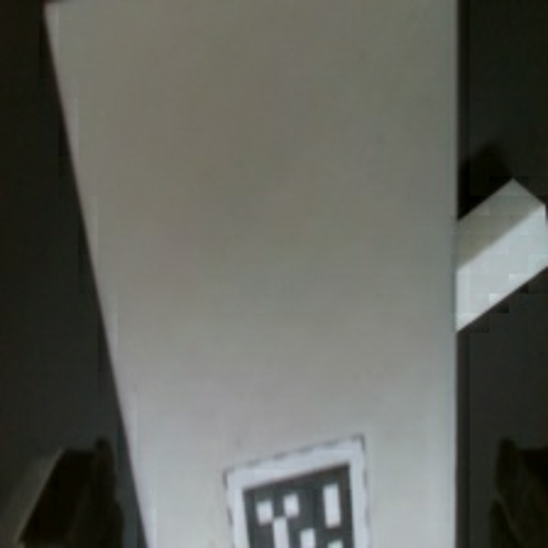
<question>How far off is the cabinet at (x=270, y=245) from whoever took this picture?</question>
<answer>Roughly 6.0 cm.</answer>
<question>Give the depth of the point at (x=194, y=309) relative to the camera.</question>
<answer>Approximately 6.4 cm.</answer>
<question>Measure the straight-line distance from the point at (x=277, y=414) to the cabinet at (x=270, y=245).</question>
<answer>Somewhere around 1.8 cm.</answer>
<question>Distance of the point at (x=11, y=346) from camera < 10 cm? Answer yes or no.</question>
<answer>no</answer>
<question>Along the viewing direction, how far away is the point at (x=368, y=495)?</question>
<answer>The camera is 7.2 cm from the point at (x=368, y=495).</answer>
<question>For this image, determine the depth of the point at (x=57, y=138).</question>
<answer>I'd say 22.0 cm.</answer>
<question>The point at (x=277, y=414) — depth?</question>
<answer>It's roughly 6.8 cm from the lens.</answer>
